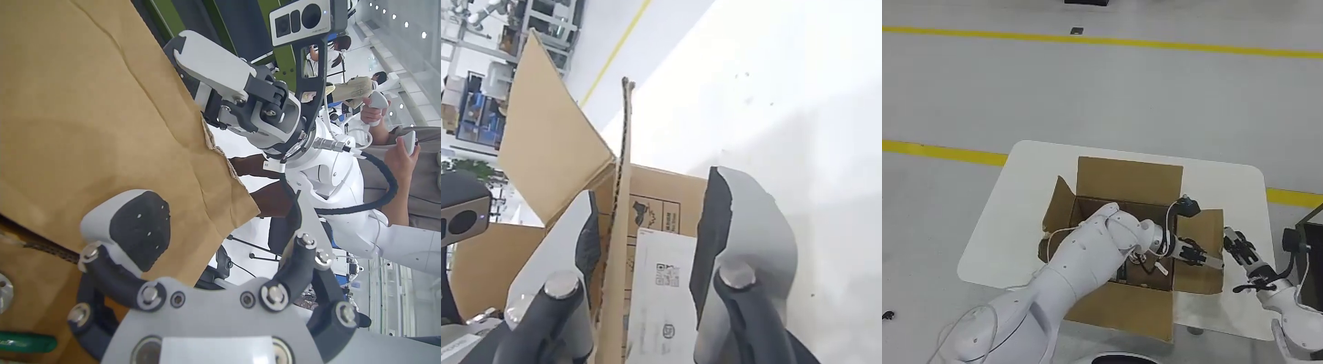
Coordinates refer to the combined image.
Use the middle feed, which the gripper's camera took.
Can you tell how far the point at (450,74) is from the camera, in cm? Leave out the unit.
549
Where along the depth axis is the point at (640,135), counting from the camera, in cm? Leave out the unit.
68
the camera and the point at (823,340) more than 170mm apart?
Yes.
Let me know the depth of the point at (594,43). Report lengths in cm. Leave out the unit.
406
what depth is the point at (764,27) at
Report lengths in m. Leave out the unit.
0.39
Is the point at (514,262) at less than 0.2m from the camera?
No.
